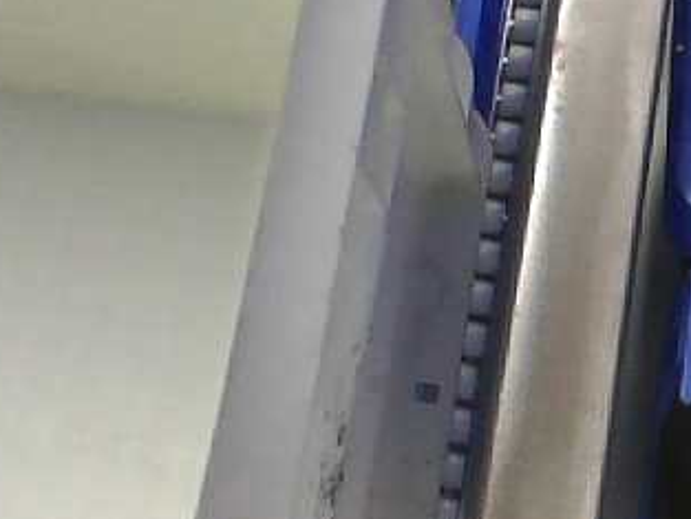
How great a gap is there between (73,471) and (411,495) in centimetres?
12.0

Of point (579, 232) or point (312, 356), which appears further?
point (579, 232)

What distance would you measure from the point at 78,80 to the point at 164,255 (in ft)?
0.233

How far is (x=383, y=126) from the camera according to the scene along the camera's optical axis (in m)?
0.192

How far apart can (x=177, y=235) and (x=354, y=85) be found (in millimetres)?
235

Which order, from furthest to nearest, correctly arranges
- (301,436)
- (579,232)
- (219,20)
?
(579,232), (219,20), (301,436)

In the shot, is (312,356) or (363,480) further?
(363,480)

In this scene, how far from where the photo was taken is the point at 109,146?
410 millimetres

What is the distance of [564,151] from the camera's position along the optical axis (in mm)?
385

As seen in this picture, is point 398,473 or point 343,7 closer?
point 343,7

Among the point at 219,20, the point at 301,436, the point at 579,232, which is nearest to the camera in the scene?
the point at 301,436

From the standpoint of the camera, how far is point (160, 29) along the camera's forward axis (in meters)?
0.321

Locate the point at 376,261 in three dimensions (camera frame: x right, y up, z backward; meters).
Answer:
(0.006, 0.000, -0.209)

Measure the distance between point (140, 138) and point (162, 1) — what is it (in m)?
0.115

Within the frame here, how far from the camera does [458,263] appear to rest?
36.6cm

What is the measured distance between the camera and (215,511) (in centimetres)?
16.3

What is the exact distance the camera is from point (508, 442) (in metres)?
0.362

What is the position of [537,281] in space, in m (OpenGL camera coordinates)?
(0.066, -0.007, -0.376)

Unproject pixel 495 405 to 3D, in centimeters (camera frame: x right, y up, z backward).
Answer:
(4.9, -4.8, -36.5)

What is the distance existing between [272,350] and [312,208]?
0.023 m

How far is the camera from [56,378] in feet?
1.295

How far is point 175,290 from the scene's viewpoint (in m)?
0.393

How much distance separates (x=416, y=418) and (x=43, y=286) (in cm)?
14.8
